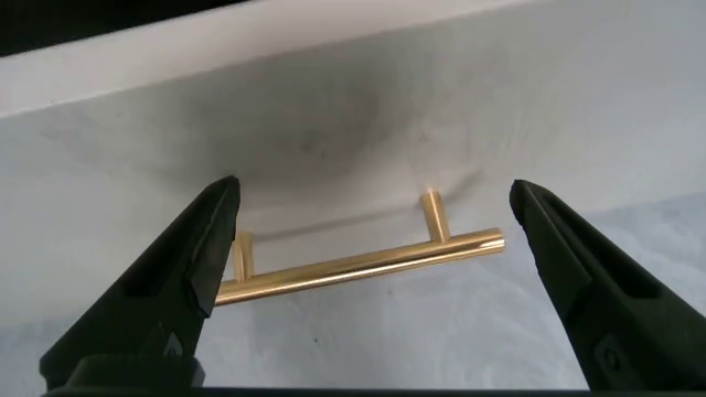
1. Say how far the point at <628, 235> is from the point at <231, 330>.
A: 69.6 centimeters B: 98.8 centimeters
A
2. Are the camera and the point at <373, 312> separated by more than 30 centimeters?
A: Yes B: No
A
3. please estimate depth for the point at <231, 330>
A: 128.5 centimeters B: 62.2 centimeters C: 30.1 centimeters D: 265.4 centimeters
B
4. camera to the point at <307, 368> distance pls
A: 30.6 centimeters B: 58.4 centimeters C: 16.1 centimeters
B
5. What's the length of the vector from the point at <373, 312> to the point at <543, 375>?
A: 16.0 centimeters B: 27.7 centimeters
B
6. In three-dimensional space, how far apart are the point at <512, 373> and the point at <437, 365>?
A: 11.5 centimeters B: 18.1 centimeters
A
